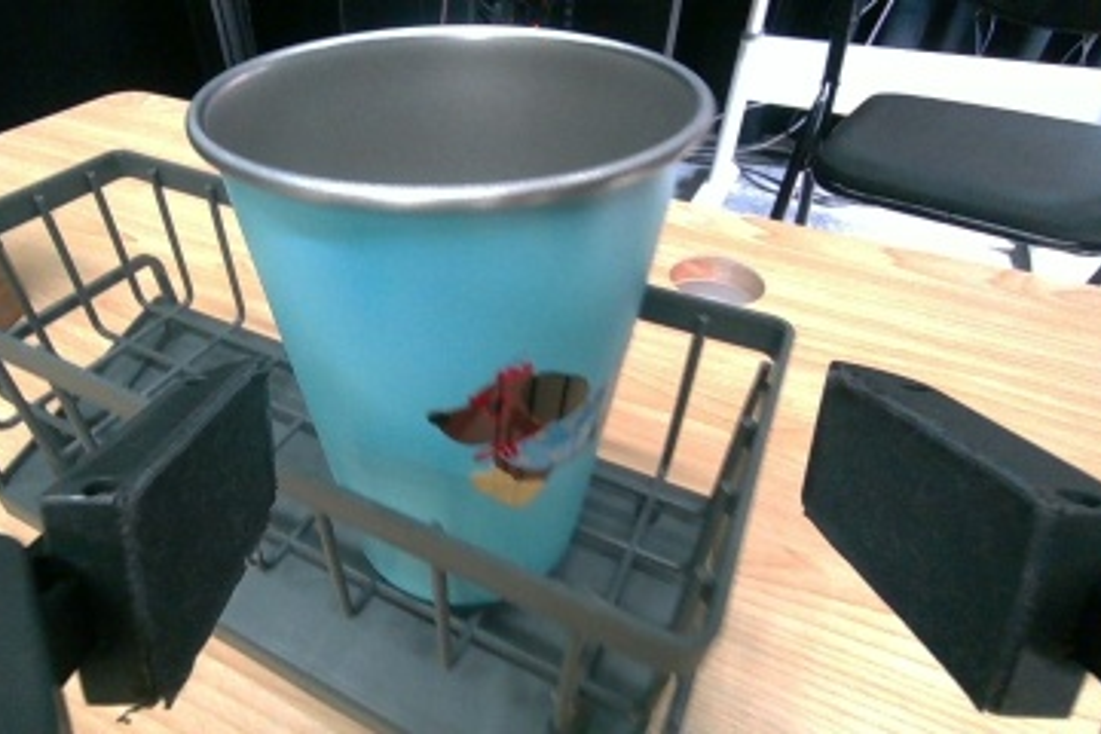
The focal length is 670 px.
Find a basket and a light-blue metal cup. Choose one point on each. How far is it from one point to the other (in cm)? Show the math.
Basket: at (662, 573), depth ≈ 17.1 cm
Light-blue metal cup: at (444, 160), depth ≈ 15.3 cm
Difference in the image plane ≈ 11.5 cm
Depth difference = 17.1 − 15.3 = 1.8 cm
Total distance = √(difference in the image plane² + depth difference²) = √(11.5² + 1.8²) = 11.6 cm
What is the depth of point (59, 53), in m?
1.183
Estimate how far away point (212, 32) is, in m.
1.327
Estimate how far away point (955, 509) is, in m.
0.067
